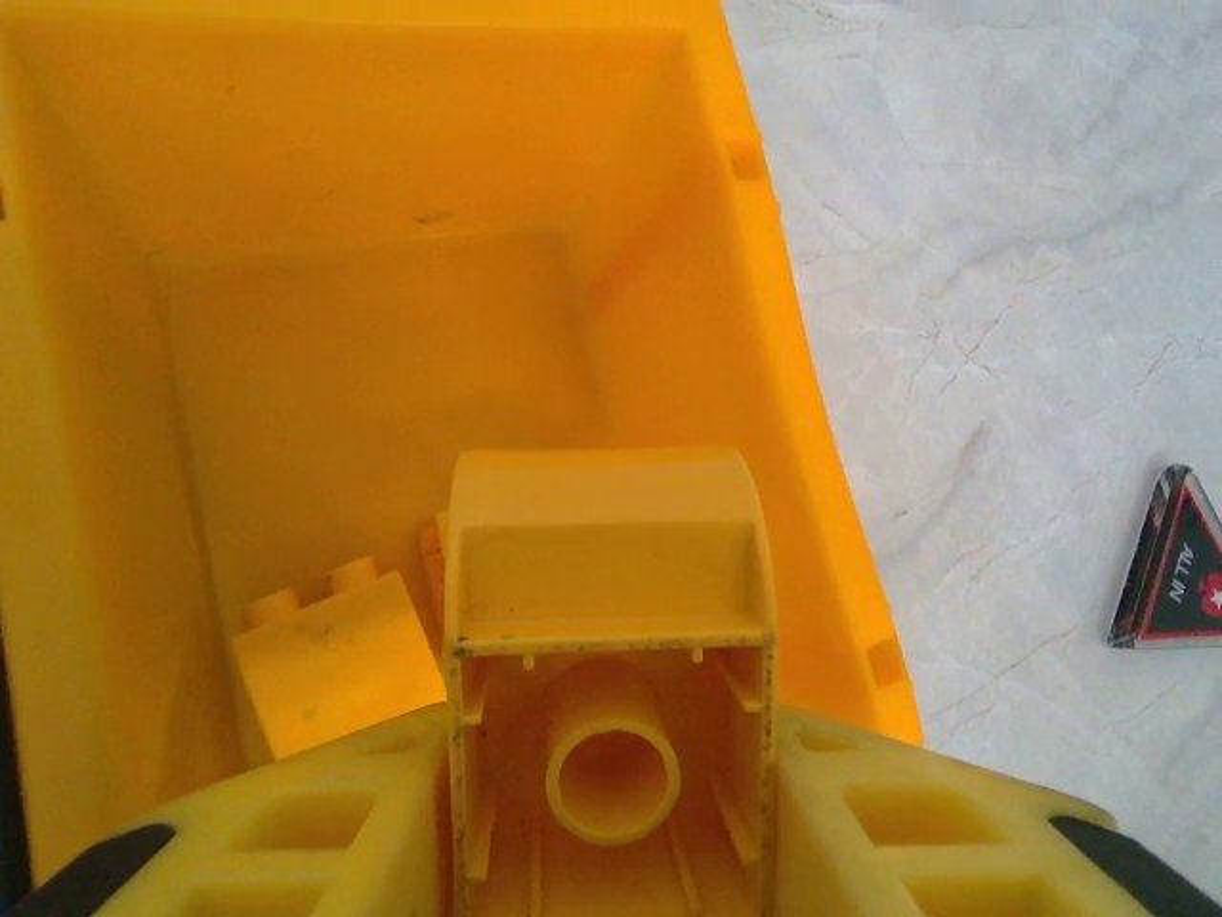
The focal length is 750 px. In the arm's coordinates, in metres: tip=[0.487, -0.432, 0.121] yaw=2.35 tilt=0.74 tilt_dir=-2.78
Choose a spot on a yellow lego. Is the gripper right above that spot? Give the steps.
Yellow lego: pixel (608, 574)
Going straight down, the gripper lands at: (606, 744)
Gap right in the image ~ -0.009 m
Gap up in the image ~ 0.020 m
Image right, in the arm's axes = (cos(yaw), sin(yaw)) = (cos(2.35), sin(2.35)) = (-0.703, 0.711)
Image up, in the arm's axes = (-sin(yaw), cos(yaw)) = (-0.711, -0.703)
Move = gap right * image right + gap up * image up = -0.009 * (-0.703, 0.711) + 0.020 * (-0.711, -0.703) = (-0.008, -0.020) m
Goal = tip + move = (0.487, -0.432) + (-0.008, -0.020) = (0.479, -0.452) m
Distance to move = sqrt((-0.008)**2 + (-0.020)**2) = 0.022 m
Lined up (within 0.02 m)? 0.022 >= 0.02, so no
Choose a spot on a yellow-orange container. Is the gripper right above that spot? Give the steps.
Yellow-orange container: pixel (707, 325)
Going straight down, the gripper lands at: (606, 744)
Gap right in the image ~ 0.032 m
Gap up in the image ~ 0.071 m
Image right, in the arm's axes = (cos(yaw), sin(yaw)) = (cos(2.35), sin(2.35)) = (-0.703, 0.711)
Image up, in the arm's axes = (-sin(yaw), cos(yaw)) = (-0.711, -0.703)
Move = gap right * image right + gap up * image up = 0.032 * (-0.703, 0.711) + 0.071 * (-0.711, -0.703) = (-0.073, -0.027) m
Goal = tip + move = (0.487, -0.432) + (-0.073, -0.027) = (0.414, -0.459) m
Distance to move = sqrt((-0.073)**2 + (-0.027)**2) = 0.078 m
Lined up (within 0.02 m)? 0.078 >= 0.02, so no
